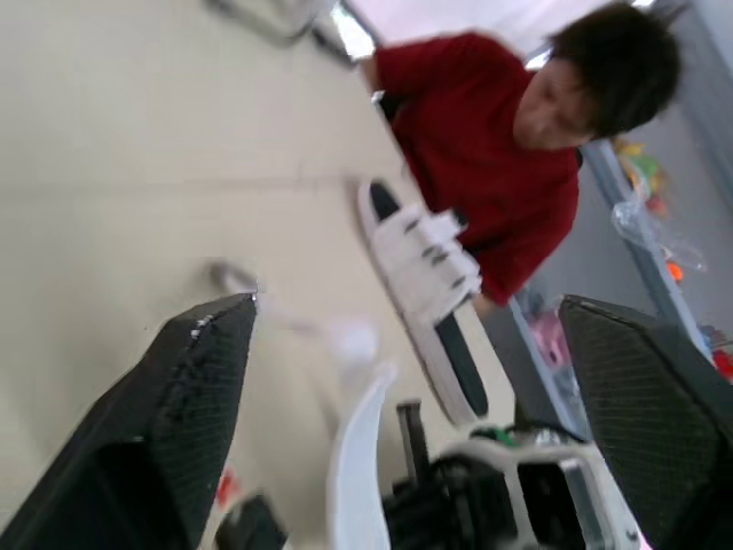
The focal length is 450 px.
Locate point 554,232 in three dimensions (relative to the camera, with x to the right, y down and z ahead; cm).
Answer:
(37.9, -8.8, 90.3)

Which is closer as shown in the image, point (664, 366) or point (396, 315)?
point (664, 366)

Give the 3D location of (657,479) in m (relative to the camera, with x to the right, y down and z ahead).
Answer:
(0.045, 0.032, 0.069)

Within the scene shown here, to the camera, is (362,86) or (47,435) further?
(362,86)

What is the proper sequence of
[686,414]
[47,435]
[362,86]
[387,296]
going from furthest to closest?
[362,86], [387,296], [47,435], [686,414]

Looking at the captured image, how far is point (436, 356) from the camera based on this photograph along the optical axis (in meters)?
0.428

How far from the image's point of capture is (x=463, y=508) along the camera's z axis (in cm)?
22.7

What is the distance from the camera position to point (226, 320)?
8.3cm

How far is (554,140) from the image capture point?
2.616ft

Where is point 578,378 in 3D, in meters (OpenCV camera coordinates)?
(0.044, 0.022, 0.094)

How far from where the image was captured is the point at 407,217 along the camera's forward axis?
417mm

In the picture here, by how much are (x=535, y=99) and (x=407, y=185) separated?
296mm

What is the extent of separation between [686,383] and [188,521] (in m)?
0.075

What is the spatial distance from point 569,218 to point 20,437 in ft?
3.069

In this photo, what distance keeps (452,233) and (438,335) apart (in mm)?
104

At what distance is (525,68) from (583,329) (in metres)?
0.882

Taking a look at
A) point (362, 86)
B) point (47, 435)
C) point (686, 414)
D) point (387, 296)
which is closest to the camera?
point (686, 414)

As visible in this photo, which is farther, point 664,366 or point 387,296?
point 387,296

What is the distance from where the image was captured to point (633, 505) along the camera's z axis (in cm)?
7.6

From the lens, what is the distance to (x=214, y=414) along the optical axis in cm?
7.6

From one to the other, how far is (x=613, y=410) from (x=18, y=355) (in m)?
0.162

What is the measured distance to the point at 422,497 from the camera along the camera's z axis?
230 millimetres

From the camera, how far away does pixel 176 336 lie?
70 millimetres
